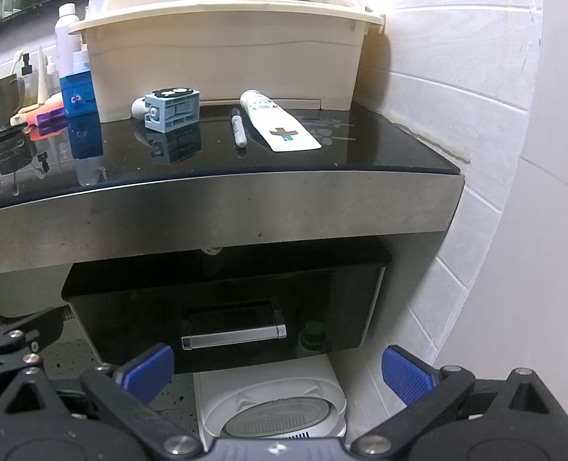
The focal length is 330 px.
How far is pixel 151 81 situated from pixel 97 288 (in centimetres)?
28.0

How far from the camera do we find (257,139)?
317mm

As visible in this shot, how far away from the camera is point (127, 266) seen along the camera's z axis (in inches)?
16.00

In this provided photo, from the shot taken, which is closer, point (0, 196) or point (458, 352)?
point (0, 196)

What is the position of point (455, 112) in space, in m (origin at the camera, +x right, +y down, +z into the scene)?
(0.187, -0.136, 0.314)

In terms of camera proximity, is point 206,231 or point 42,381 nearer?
point 42,381

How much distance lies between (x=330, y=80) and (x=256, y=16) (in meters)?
0.141

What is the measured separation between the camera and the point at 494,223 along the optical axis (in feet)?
0.904

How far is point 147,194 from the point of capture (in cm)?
24.7

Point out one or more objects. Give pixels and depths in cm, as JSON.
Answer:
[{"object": "white tube", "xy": [278, 124], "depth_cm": 33.9}, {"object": "shiny silver handle", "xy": [233, 336], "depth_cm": 42.9}, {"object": "black drawer", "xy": [232, 308], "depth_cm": 42.9}, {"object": "black marker", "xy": [237, 125], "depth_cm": 32.9}, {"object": "light blue block", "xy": [172, 112], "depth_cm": 33.6}]

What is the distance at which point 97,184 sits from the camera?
23.5 cm

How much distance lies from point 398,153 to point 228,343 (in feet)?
1.065

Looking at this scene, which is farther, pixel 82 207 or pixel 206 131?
pixel 206 131

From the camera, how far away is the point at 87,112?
0.458 metres

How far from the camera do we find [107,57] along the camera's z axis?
346 millimetres

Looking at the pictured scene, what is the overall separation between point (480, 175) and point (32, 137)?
590 millimetres

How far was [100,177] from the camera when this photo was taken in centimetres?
24.6

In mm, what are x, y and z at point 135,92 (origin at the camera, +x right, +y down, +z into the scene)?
(-197, -192, 388)
